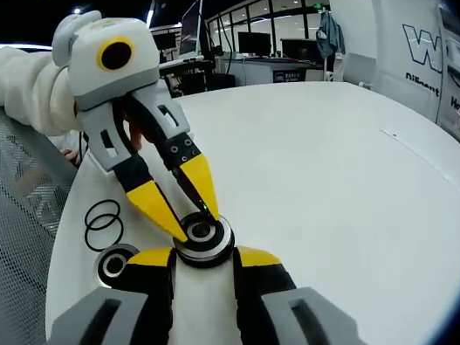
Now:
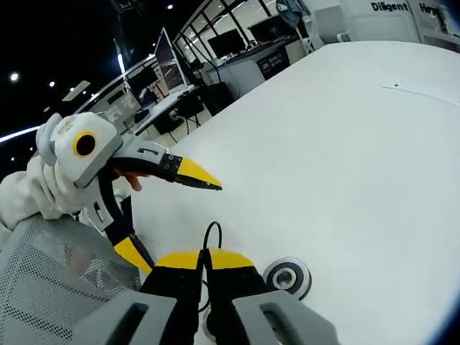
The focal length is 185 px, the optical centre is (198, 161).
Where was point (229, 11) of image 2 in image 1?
[271, 17]
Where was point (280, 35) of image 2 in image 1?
[307, 58]
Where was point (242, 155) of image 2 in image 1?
[216, 127]
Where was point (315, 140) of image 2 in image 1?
[293, 139]
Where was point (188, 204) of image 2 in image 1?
[144, 149]
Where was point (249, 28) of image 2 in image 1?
[282, 39]
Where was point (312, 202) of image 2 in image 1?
[266, 186]
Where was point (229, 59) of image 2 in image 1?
[249, 58]
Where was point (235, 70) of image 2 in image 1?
[249, 69]
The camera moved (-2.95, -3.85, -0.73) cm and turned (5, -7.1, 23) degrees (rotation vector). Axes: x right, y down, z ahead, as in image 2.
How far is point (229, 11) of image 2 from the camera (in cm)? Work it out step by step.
Same point in image 1: (271, 17)
Lens distortion: too large to triangulate
Depth by eye ≈ 263.1 cm
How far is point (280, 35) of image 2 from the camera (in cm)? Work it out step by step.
Same point in image 1: (307, 58)
Lens distortion: too large to triangulate
Depth by eye ≈ 160.9 cm
